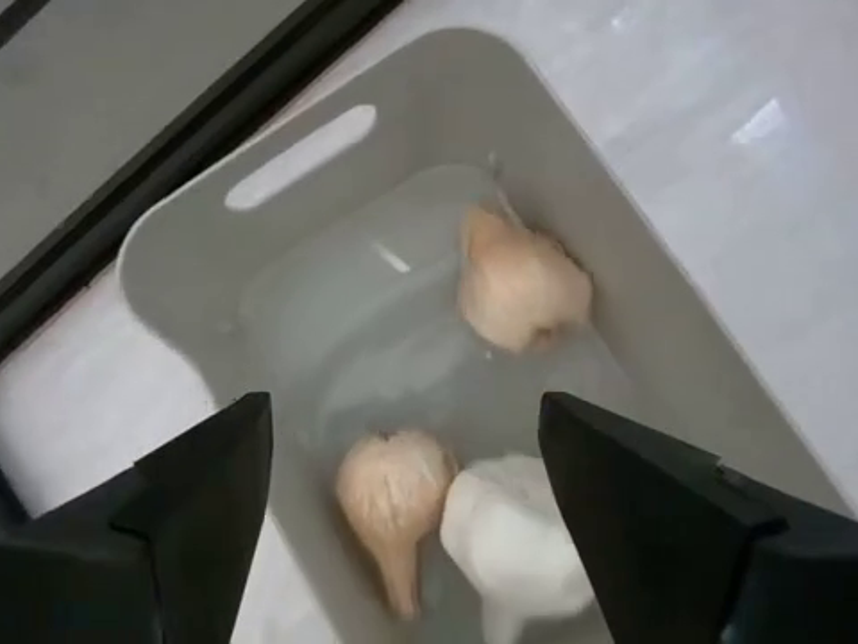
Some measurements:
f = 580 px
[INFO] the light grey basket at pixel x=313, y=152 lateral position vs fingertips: Left by 2.6cm
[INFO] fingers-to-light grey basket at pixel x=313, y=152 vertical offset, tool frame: Up by 4.3cm
